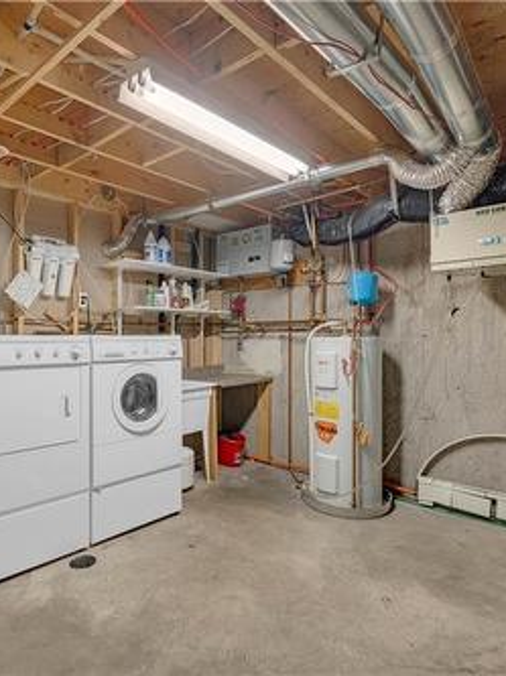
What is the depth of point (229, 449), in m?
4.21
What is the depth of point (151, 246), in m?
3.84
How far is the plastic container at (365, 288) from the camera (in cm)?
325.4
